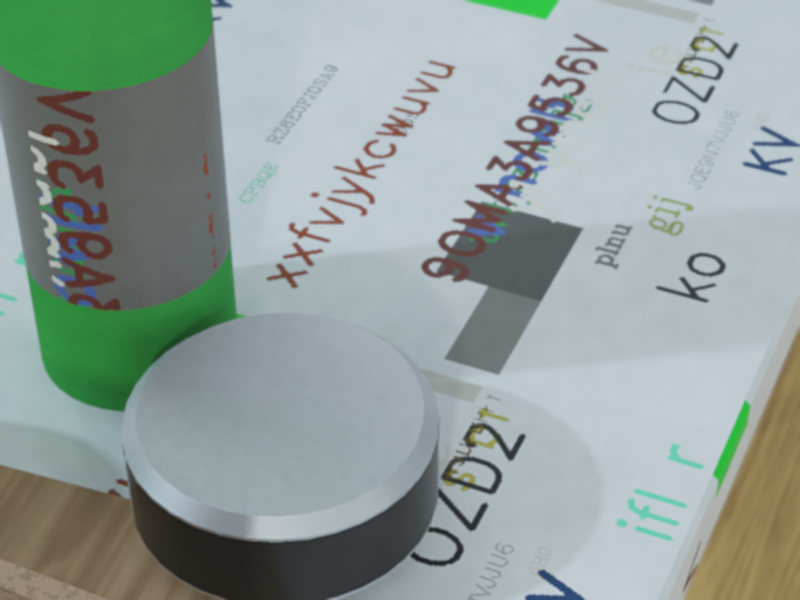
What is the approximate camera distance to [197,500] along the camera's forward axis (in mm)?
496

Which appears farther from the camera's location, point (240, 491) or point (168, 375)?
point (168, 375)

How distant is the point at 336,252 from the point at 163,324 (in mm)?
90

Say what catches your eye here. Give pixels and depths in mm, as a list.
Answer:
- can [282, 458]: 507 mm

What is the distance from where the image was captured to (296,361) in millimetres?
534

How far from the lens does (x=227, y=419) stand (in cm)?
51.8

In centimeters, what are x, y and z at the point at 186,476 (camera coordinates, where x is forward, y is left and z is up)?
(50.2, 5.5, -4.5)

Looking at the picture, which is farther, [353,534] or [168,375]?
[168,375]

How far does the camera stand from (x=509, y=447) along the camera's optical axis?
56.1 centimetres

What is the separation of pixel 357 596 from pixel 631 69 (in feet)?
0.86

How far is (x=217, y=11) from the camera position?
0.73m

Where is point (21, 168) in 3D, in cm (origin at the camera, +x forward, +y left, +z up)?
(52.5, 10.2, 3.5)

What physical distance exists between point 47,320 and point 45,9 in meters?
0.11

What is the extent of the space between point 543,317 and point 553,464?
6.2 centimetres

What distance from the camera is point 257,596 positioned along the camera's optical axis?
507mm

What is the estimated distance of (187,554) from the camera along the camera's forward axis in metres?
0.51

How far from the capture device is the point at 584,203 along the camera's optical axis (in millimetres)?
645

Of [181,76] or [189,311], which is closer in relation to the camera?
[181,76]
